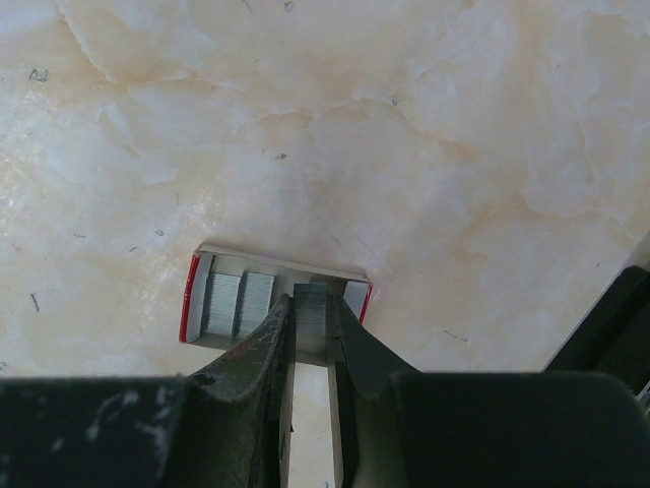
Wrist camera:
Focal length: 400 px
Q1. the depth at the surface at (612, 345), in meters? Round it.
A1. 0.17 m or so.

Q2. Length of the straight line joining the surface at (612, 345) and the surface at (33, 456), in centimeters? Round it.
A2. About 20 cm.

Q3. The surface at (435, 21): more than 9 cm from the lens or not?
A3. Yes

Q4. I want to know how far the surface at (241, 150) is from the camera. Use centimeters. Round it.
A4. Looks like 15 cm.

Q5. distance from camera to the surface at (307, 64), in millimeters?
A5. 142 mm from the camera.

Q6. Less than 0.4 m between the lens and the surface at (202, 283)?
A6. Yes

